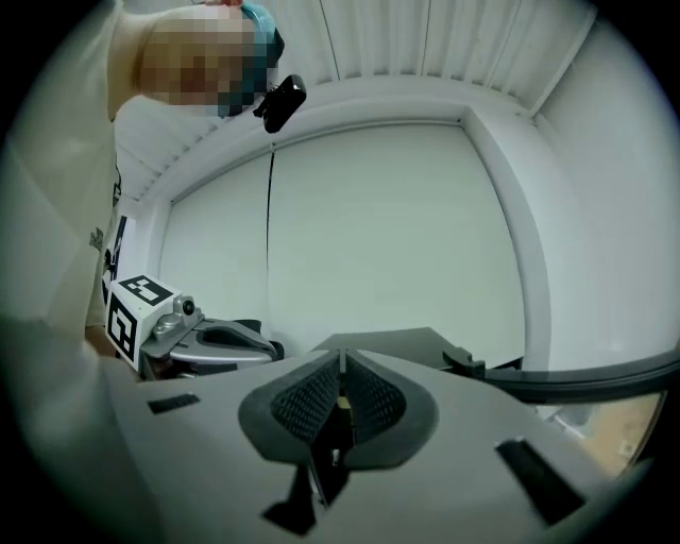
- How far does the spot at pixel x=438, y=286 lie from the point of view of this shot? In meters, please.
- 0.875 m
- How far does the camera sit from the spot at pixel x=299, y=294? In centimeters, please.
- 100.8 cm
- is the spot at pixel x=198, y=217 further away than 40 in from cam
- yep
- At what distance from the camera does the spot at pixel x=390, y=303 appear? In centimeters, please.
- 90.7 cm
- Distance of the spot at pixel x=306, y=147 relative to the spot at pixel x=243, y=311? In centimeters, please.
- 148.0 cm
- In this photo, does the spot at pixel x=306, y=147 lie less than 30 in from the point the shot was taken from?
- nope
